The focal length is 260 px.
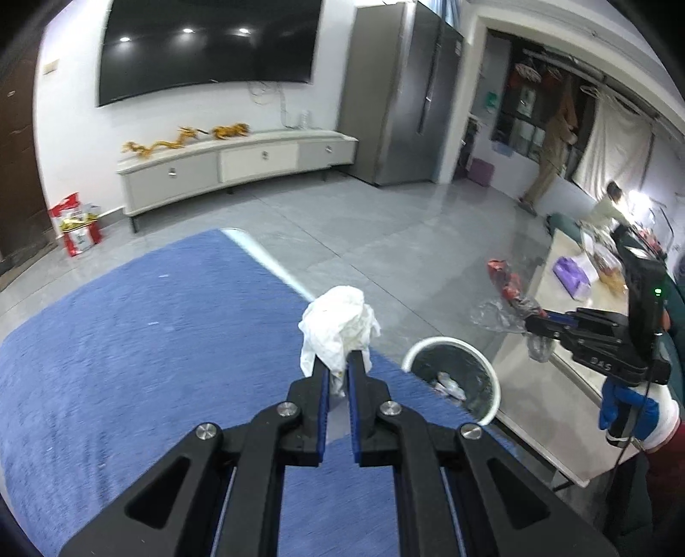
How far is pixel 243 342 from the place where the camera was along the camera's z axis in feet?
0.93

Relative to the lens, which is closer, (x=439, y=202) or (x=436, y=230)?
(x=436, y=230)

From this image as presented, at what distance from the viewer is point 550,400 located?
1.525ft

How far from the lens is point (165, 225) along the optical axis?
1.30 metres

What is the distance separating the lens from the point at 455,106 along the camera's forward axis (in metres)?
2.04

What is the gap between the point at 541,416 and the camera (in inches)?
19.33

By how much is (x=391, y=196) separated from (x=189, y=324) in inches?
78.40

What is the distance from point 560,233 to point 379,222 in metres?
1.14

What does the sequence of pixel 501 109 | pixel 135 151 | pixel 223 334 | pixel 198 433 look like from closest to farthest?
pixel 198 433
pixel 223 334
pixel 135 151
pixel 501 109

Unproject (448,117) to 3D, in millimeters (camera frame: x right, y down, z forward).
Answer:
(1127, -1756, 2106)

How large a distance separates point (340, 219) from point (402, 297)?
708mm

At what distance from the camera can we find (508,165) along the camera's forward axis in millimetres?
2953

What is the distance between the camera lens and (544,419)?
48.5cm

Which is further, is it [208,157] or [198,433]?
[208,157]

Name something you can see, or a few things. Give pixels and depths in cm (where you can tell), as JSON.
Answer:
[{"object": "purple box", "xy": [569, 274]}, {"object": "crumpled white tissue", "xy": [338, 325], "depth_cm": 11.6}, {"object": "white round trash bin", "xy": [492, 377], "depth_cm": 52.5}, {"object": "fridge", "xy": [402, 94], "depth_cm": 157.6}, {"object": "pale table", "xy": [556, 385]}]

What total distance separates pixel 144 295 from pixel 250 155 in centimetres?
151.3

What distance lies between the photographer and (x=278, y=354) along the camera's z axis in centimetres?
27.8

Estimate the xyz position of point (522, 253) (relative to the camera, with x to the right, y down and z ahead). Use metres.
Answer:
(1.456, -0.280, 1.712)
